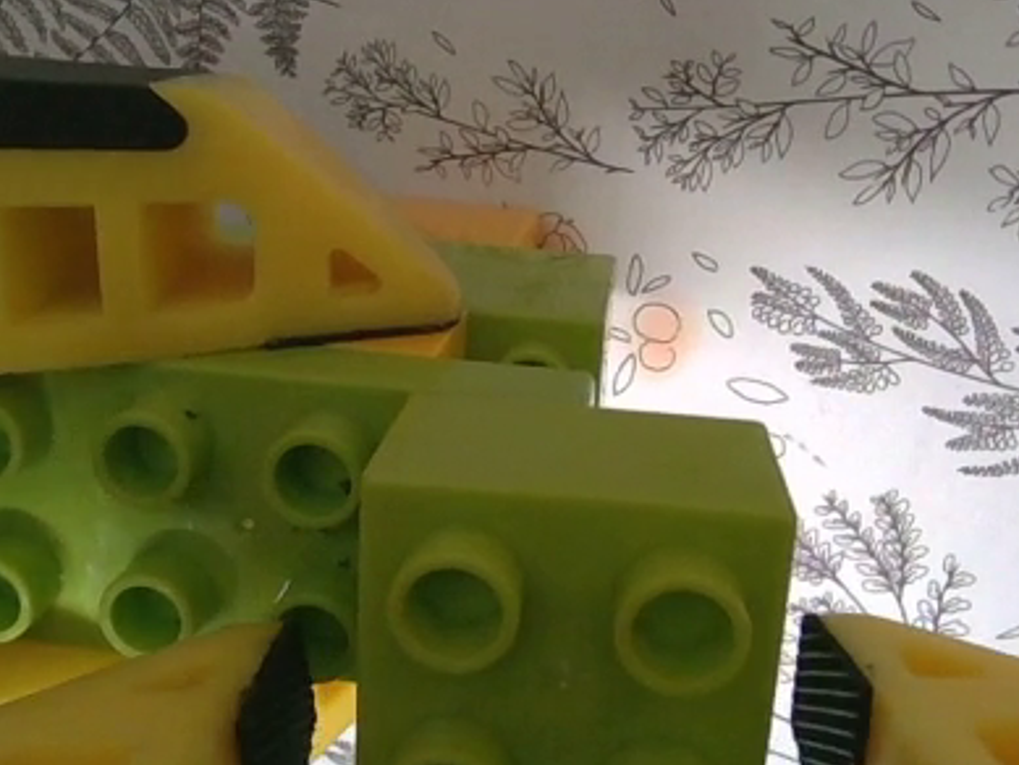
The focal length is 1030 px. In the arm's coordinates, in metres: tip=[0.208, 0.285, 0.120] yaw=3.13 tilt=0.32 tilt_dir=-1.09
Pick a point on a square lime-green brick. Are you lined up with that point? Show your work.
Square lime-green brick: at (574, 640)
Spot straight below the gripper: (555, 666)
Gap right in the image ~ 0.004 m
Gap up in the image ~ 0.010 m
Image right, in the arm's axes = (cos(yaw), sin(yaw)) = (cos(3.13), sin(3.13)) = (-1.000, 0.012)
Image up, in the arm's axes = (-sin(yaw), cos(yaw)) = (-0.012, -1.000)
Move = gap right * image right + gap up * image up = 0.004 * (-1.000, 0.012) + 0.010 * (-0.012, -1.000) = (-0.004, -0.010) m
Goal = tip + move = (0.208, 0.285) + (-0.004, -0.010) = (0.204, 0.275) m
Distance to move = sqrt((-0.004)**2 + (-0.010)**2) = 0.011 m
Lined up (within 0.02 m)? 0.011 < 0.02, so yes
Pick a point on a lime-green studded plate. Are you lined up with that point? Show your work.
Lime-green studded plate: at (129, 488)
Spot straight below the gripper: (555, 666)
Gap right in the image ~ -0.039 m
Gap up in the image ~ 0.016 m
Image right, in the arm's axes = (cos(yaw), sin(yaw)) = (cos(3.13), sin(3.13)) = (-1.000, 0.012)
Image up, in the arm's axes = (-sin(yaw), cos(yaw)) = (-0.012, -1.000)
Move = gap right * image right + gap up * image up = -0.039 * (-1.000, 0.012) + 0.016 * (-0.012, -1.000) = (0.039, -0.016) m
Goal = tip + move = (0.208, 0.285) + (0.039, -0.016) = (0.247, 0.269) m
Distance to move = sqrt(0.039**2 + (-0.016)**2) = 0.042 m
Lined up (within 0.02 m)? 0.042 >= 0.02, so no
